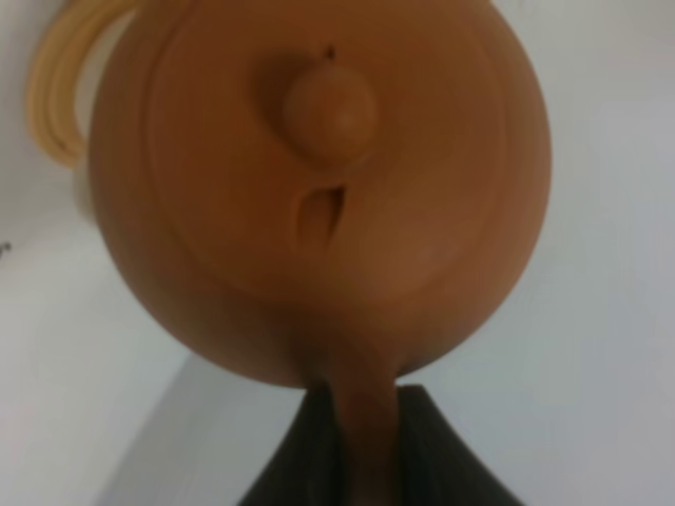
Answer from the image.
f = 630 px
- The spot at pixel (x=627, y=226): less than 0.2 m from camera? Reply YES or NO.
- NO
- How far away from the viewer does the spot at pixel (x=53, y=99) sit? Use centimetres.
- Close to 17.5 cm.
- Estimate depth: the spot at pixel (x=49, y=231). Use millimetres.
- Close to 221 mm.
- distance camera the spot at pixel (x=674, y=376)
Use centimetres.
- 42.2 cm or so.
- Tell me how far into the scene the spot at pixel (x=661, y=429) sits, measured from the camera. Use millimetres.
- It's 433 mm away.
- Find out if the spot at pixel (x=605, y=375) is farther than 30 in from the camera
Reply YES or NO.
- NO
